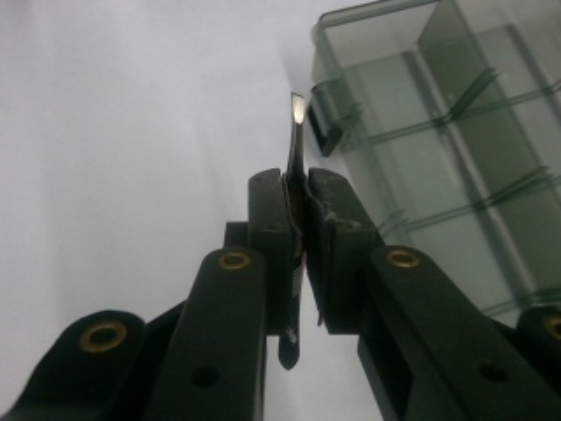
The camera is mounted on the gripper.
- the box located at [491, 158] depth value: 18 centimeters.
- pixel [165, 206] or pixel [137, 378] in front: Pixel [137, 378].
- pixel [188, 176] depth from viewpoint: 19 centimeters.
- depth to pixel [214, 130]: 20 centimeters.
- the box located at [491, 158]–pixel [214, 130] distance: 14 centimeters.
